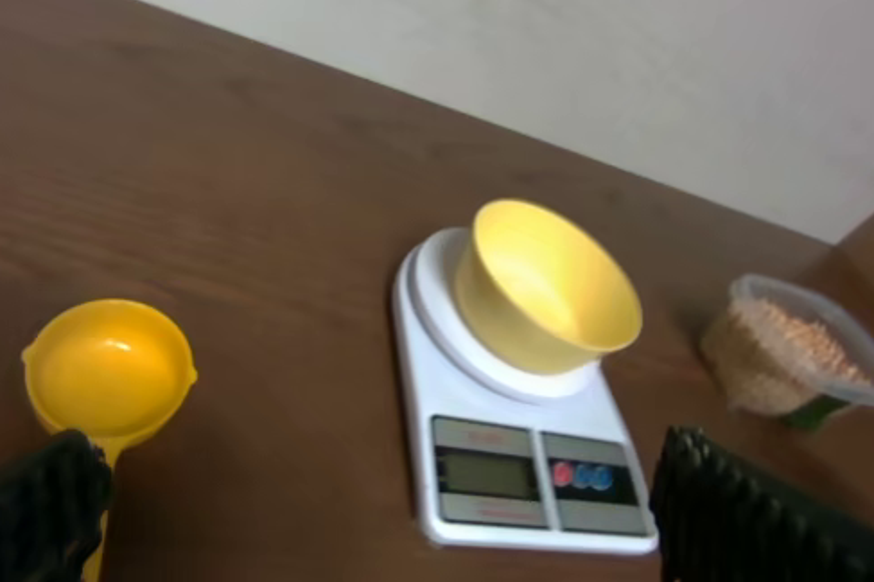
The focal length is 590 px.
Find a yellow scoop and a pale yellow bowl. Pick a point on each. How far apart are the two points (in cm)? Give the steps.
Yellow scoop: at (108, 367), depth ≈ 26.8 cm
Pale yellow bowl: at (544, 291), depth ≈ 40.2 cm
Offset across the image ≈ 23.9 cm
Depth offset = 40.2 − 26.8 = 13.4 cm
Straight-line distance = √(offset across the image² + depth offset²) = √(23.9² + 13.4²) = 27.4 cm
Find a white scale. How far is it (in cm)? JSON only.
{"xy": [528, 471], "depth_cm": 31.9}
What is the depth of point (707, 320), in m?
0.57
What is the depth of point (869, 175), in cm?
83.5
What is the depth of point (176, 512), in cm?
24.4
